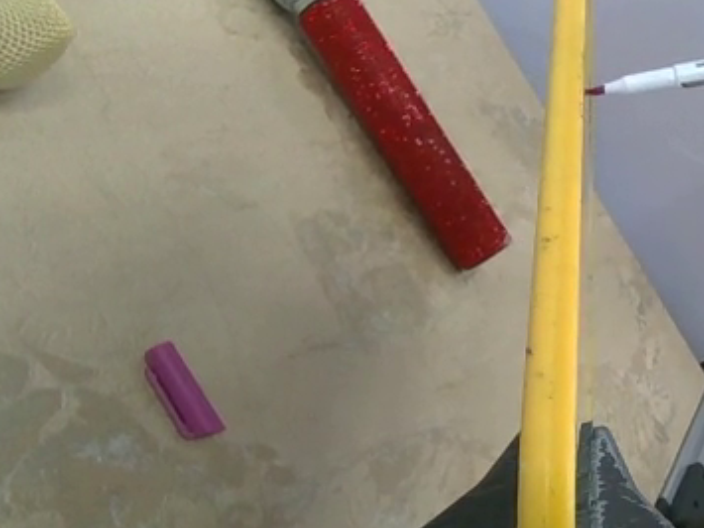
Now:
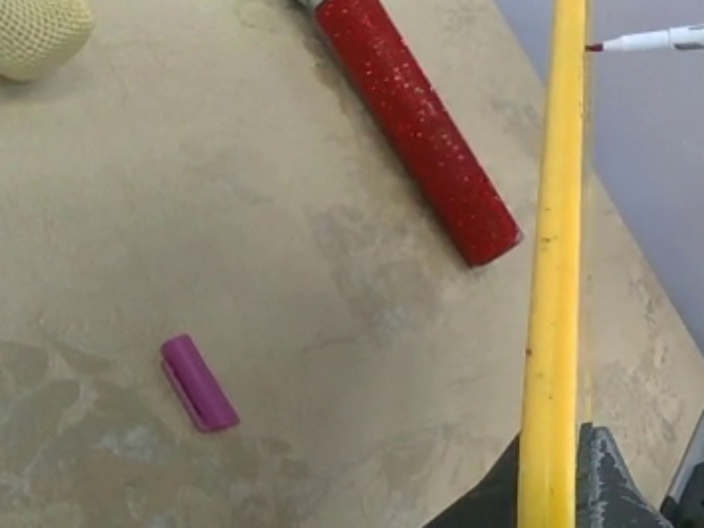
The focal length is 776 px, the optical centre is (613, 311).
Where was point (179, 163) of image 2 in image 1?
[162, 170]
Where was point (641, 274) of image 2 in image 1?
[632, 276]
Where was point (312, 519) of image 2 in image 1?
[299, 524]
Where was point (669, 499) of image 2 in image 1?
[661, 500]
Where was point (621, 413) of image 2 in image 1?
[613, 415]
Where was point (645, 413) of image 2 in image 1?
[637, 415]
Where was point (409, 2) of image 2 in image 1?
[395, 7]
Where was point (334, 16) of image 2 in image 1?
[318, 22]
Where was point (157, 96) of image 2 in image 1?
[139, 103]
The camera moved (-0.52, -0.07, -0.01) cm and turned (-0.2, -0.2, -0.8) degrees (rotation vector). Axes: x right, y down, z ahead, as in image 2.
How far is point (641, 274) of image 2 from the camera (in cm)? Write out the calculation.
In image 1: (632, 276)
Lens distortion: small
With the camera's turn undone = (632, 276) rotated by (0.2, 0.2, 0.8) degrees = (635, 274)
Shift in x = 635 − 641 = -6 px, too small to triangulate
Depth by eye ≈ 74.6 cm
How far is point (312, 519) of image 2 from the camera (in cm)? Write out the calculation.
In image 1: (299, 524)
Lens distortion: small
With the camera's turn undone = (299, 524) rotated by (0.2, 0.2, 0.8) degrees = (300, 516)
Shift in x = 300 − 312 = -12 px
Pixels from centre = 300 − 613 = -313 px
Depth = (focal length × move right − pixels from centre × move ahead) / shift = (776 × (-0.52) − (-313) × (-0.01)) / (-12) = (-403.52 − 3.13) / (-12) = -406.65 / (-12) = 33.9 cm
